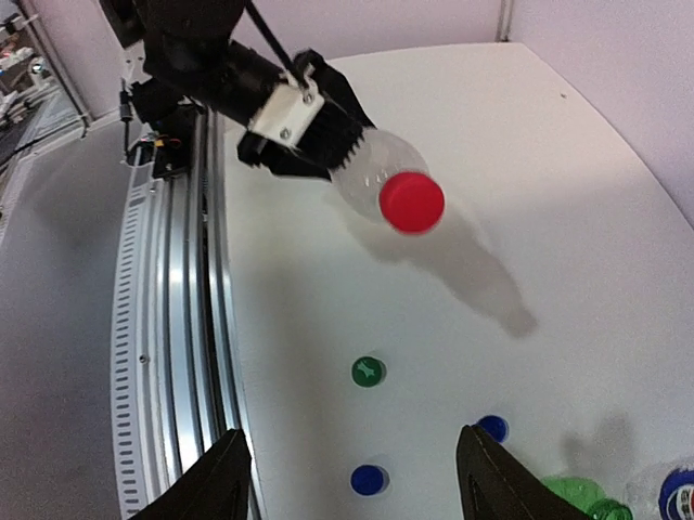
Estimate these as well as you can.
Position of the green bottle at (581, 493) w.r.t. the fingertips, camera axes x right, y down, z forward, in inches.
6.2, 4.2, 3.5

